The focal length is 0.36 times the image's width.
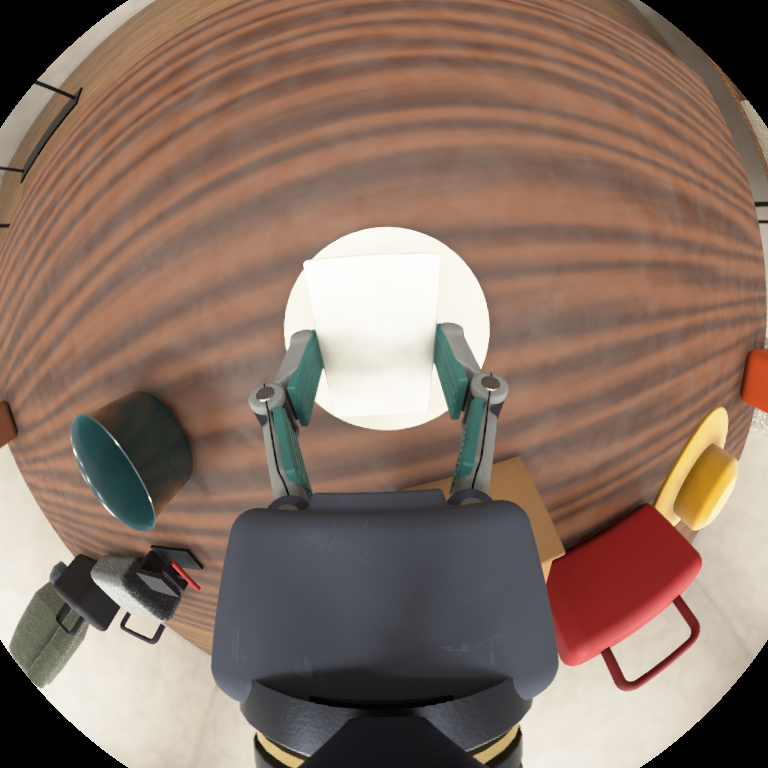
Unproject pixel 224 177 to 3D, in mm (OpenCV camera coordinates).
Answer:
(-151, -196, 182)

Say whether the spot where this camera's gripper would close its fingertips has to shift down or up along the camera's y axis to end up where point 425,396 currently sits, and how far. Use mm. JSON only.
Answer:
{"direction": "down", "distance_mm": 20}

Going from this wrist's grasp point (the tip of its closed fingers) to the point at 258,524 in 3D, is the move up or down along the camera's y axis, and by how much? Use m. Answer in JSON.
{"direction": "down", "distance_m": 0.043}

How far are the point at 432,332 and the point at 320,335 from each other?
0.055 m

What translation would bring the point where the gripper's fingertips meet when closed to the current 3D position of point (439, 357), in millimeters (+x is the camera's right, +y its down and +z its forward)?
(31, 0, 0)

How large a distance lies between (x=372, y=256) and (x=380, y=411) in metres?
0.095

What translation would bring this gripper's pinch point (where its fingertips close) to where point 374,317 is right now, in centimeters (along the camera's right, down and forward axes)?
(-0.1, -1.8, -0.8)

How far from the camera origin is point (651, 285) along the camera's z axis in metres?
0.211

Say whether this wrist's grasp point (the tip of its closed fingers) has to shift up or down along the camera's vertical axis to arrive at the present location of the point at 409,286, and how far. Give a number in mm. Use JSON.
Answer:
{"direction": "up", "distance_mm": 30}

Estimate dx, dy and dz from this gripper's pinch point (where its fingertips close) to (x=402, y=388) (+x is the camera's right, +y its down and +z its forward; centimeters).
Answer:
(1.4, 1.5, 2.3)

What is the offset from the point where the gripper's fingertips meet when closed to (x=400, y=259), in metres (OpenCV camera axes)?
(0.010, -0.040, -0.027)

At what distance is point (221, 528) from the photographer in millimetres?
305

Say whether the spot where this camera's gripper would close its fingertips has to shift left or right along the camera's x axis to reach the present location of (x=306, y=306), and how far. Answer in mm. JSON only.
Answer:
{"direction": "left", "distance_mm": 61}

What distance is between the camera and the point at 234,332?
0.228m

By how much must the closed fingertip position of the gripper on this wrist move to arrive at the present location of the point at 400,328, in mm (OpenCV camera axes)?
(11, -14, -3)

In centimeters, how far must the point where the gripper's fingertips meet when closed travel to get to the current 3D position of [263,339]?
14.4

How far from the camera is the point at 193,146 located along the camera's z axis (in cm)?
16.5

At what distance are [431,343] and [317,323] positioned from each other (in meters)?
0.058

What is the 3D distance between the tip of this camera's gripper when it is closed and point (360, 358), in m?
0.012

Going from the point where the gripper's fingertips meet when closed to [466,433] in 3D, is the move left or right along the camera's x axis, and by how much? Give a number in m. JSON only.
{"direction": "right", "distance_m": 0.030}
